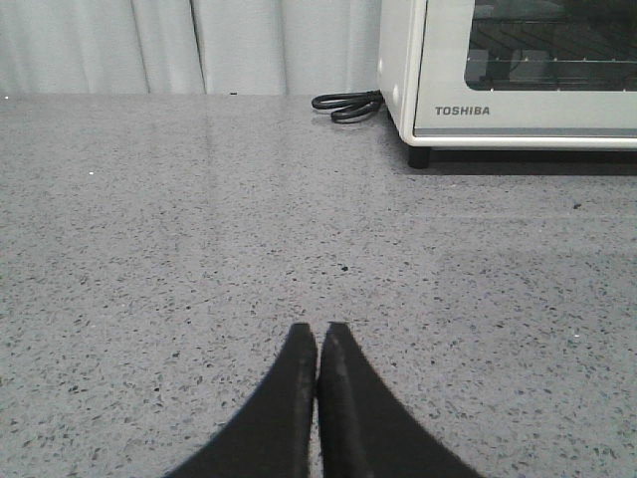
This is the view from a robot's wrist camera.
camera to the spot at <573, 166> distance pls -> around 412 millimeters
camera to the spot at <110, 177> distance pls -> around 395 millimeters
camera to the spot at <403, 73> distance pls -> around 376 millimeters
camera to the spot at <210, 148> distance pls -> around 458 millimeters
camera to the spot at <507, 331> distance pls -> around 231 millimeters
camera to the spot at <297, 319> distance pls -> around 239 millimeters
